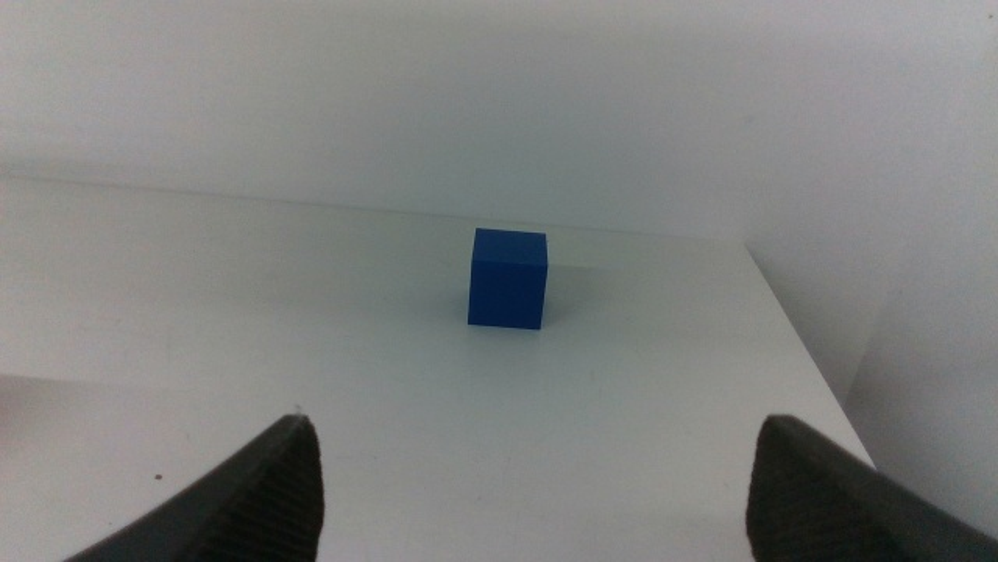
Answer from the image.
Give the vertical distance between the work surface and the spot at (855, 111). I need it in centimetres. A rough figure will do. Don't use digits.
Thirteen centimetres
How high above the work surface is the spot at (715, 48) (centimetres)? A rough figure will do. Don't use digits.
Seventeen centimetres
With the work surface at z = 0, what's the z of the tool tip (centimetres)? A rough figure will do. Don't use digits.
Seventeen centimetres
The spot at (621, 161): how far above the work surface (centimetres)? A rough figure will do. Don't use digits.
Seven centimetres
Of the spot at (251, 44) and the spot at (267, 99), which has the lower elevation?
The spot at (267, 99)
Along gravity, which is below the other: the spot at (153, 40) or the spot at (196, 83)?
The spot at (196, 83)
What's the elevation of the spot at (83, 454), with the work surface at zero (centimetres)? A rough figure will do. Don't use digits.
Zero centimetres
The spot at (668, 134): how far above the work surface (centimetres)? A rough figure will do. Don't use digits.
Ten centimetres
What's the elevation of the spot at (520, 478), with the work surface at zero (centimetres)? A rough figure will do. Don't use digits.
Zero centimetres
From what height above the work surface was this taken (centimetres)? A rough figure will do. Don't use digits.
Twenty-six centimetres
